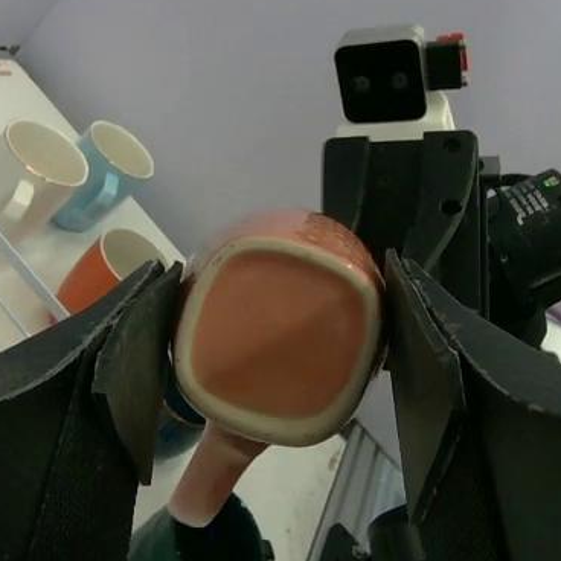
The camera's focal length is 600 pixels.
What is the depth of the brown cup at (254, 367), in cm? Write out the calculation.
True span ≈ 4.3 cm
Edges: (175, 366), (375, 369)
Span in pixels = √((375 − 175)² + (369 − 366)²) = 200 px
Distance from the camera = focal length × true span ÷ span in pixels = 600 × 4.3 ÷ 200 = 12.9 cm
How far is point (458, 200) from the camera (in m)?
0.23
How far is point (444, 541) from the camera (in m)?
0.09
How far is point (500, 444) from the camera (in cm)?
6.3
